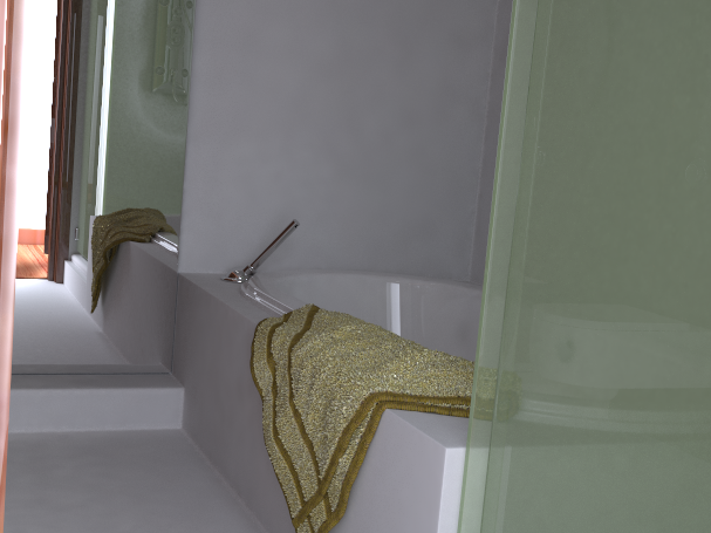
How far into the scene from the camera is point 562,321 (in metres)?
1.47

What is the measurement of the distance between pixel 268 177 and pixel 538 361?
1920 mm

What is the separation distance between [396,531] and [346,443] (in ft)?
0.65

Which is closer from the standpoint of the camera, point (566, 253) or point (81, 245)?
point (566, 253)

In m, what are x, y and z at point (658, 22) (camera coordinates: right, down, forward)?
(0.38, -0.30, 1.31)

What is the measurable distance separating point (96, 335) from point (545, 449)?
6.44 ft

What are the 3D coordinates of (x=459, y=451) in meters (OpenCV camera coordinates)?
(0.16, 0.29, 1.65)

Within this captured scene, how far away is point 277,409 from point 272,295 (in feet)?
1.94

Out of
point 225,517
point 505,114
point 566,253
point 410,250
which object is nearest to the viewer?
point 566,253

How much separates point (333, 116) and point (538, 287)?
1944 mm

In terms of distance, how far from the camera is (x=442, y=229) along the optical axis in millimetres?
3594

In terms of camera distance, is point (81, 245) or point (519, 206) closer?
point (519, 206)

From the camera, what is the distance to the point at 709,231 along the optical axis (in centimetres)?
122

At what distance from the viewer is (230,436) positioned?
8.80 ft

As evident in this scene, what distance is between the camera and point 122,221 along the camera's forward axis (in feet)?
10.3

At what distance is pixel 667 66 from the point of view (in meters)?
1.29

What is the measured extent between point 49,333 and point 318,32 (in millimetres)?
1262

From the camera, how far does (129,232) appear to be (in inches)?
124

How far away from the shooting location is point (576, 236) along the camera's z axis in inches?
57.0

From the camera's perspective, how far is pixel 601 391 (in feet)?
4.56

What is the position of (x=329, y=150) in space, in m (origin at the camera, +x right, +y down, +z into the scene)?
(-0.08, -0.38, 3.39)

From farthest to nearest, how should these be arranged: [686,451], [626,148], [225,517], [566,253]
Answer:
[225,517]
[566,253]
[626,148]
[686,451]
